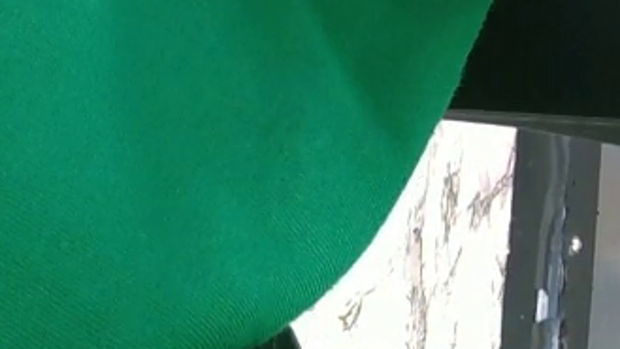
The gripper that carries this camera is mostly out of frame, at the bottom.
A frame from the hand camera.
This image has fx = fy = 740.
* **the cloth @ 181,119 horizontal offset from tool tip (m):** 0.012 left
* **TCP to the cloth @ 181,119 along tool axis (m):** 0.009
